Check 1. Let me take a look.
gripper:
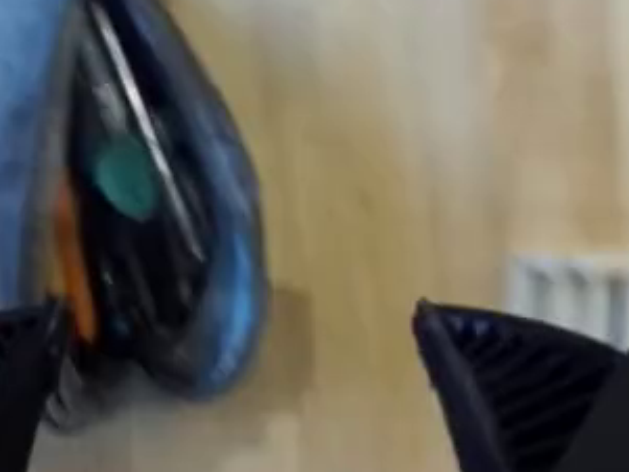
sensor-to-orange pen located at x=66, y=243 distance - 13.2 inches
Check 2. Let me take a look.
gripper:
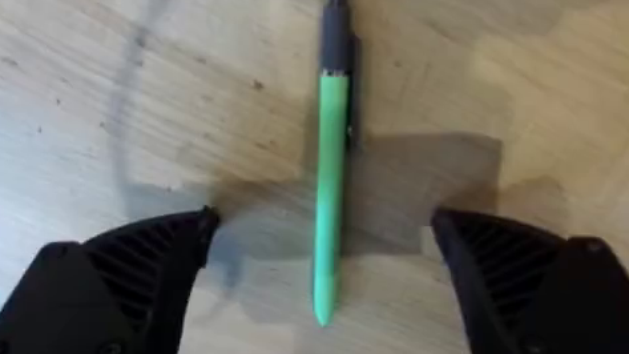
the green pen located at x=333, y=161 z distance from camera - 7.2 inches
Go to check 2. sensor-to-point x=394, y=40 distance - 7.1 inches
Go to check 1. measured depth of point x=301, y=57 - 15.8 inches
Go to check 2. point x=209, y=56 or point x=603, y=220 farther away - Point x=603, y=220
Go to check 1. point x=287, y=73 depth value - 15.7 inches
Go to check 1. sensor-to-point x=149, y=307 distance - 13.6 inches
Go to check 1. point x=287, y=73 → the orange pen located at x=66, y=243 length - 5.7 inches
